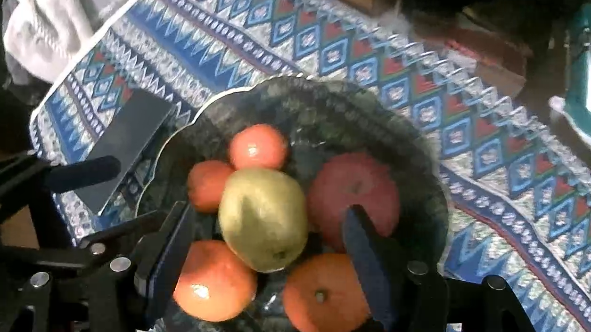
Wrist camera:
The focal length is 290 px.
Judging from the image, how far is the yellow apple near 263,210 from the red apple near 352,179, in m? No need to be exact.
0.06
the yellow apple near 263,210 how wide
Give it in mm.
59
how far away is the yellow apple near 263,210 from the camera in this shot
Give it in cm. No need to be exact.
18
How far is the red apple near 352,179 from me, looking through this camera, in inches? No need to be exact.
7
